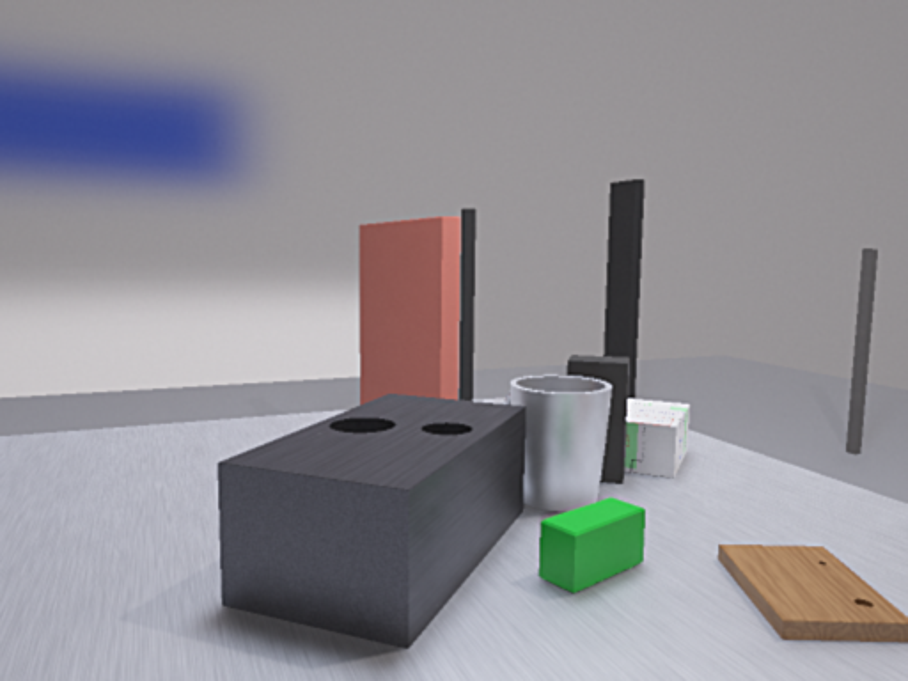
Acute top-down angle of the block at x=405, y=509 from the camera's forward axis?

21°.

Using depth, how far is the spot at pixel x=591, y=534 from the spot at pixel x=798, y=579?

0.119 m.

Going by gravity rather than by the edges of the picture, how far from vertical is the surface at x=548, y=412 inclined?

4°.

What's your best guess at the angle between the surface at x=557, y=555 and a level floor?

90°.

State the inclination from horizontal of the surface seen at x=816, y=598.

0°.

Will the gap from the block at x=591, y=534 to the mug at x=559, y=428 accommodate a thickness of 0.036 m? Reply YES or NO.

YES.

